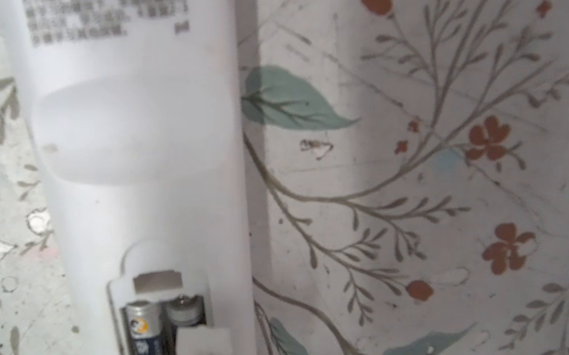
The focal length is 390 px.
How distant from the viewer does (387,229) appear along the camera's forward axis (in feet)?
0.417

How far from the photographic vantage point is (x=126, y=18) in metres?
0.074

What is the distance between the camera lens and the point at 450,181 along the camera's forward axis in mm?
127

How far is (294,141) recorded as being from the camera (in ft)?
0.366

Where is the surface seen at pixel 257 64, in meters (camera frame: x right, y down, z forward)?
(-0.008, -0.027, 0.103)

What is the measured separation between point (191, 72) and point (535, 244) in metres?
0.121

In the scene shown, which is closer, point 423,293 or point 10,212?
point 10,212

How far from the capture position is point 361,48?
109mm

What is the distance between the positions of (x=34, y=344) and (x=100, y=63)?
0.290ft

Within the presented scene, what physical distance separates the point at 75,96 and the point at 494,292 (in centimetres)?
14.0

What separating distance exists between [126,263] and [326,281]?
0.213 feet

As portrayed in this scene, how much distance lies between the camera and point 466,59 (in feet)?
0.386

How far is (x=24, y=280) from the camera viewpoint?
0.332 feet

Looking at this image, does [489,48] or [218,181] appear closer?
[218,181]

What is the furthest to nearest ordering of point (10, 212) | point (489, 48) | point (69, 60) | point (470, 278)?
1. point (470, 278)
2. point (489, 48)
3. point (10, 212)
4. point (69, 60)

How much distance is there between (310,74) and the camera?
108 mm

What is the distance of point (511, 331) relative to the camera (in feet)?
0.495

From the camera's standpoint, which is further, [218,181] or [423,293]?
[423,293]

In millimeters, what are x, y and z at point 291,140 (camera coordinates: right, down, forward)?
(1, -9, 111)

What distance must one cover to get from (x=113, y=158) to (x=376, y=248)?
0.084 metres

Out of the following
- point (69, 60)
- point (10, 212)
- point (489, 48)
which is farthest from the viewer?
point (489, 48)

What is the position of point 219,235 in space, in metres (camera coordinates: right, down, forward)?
(-0.016, 0.013, 0.092)

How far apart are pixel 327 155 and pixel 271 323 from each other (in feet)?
0.177
